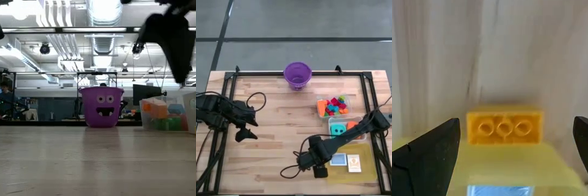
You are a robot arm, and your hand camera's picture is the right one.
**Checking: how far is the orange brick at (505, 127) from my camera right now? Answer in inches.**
6.7 inches

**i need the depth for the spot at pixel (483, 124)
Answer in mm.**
171 millimetres

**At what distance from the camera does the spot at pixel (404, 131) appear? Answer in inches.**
7.9 inches

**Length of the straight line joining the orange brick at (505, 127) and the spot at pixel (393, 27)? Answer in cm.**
12.5 centimetres

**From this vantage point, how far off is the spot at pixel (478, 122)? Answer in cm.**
17.0 centimetres

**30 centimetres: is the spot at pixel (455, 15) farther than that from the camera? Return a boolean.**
false

